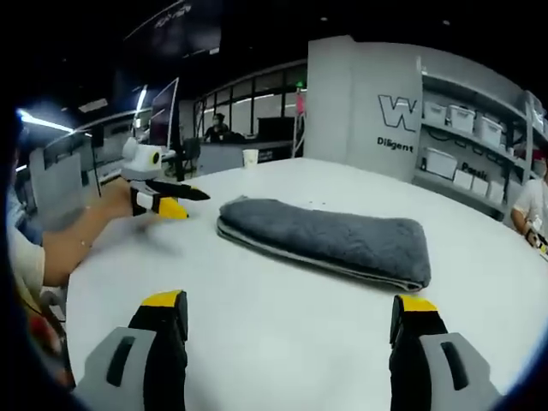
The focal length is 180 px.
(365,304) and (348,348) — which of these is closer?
(348,348)

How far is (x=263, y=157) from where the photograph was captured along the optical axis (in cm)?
239.1

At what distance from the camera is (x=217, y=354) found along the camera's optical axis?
12.8 centimetres

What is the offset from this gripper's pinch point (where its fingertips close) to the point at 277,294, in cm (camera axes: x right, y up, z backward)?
(-1.9, -4.5, -8.1)

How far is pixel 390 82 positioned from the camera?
166.3cm

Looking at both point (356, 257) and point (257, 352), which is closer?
point (257, 352)

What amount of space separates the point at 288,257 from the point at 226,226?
11.9 centimetres

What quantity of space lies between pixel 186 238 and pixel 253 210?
0.458 ft

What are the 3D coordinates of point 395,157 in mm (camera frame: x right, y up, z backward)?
(1513, 753, -2050)

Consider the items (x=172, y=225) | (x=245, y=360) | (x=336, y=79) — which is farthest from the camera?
(x=336, y=79)

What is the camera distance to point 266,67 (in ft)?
10.087

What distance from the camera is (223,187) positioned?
55.6cm

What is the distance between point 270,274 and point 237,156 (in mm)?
2171

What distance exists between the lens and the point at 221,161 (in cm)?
241.3

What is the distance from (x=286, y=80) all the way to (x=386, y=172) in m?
2.755

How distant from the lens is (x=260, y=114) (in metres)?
3.815

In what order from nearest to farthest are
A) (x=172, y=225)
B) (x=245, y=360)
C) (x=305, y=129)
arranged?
(x=245, y=360)
(x=172, y=225)
(x=305, y=129)

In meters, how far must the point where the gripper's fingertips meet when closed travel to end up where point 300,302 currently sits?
0.087

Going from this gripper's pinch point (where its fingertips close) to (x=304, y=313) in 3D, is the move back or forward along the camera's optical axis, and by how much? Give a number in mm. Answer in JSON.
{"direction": "forward", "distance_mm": 55}

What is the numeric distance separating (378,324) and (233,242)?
25.4cm

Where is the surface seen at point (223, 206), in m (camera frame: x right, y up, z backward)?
(-0.112, 0.012, -0.321)

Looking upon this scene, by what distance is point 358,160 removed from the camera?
240.1cm

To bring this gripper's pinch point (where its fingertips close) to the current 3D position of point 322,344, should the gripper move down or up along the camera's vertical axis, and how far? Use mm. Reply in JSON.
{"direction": "down", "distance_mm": 78}

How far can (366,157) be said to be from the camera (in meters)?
2.319

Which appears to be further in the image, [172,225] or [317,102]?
[317,102]

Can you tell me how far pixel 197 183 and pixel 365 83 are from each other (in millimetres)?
2590

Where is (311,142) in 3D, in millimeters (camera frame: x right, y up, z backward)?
(419, 1081, -2603)
